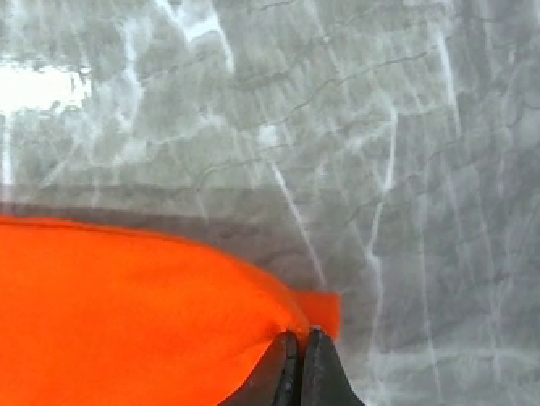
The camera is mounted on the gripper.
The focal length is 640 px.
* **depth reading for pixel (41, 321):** 16.1 centimeters
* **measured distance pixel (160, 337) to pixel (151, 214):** 3.1 centimeters
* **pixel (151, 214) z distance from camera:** 16.6 centimeters
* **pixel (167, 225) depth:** 16.6 centimeters
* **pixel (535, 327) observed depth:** 17.2 centimeters
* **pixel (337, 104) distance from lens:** 16.0 centimeters
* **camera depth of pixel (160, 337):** 16.1 centimeters
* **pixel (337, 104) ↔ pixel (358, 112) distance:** 0.6 centimeters
